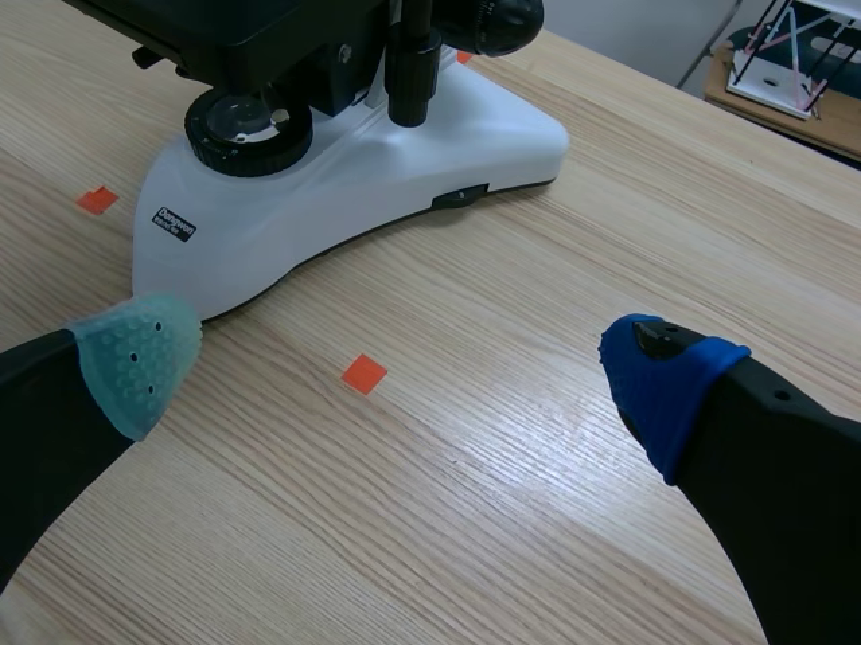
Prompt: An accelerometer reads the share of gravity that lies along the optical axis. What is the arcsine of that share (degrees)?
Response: 60 degrees

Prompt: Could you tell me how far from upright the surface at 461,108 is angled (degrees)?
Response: 80 degrees

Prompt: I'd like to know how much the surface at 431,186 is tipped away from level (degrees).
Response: 86 degrees

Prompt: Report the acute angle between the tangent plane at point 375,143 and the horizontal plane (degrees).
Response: 31 degrees

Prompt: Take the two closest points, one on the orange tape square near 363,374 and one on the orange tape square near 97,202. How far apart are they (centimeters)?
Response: 20cm

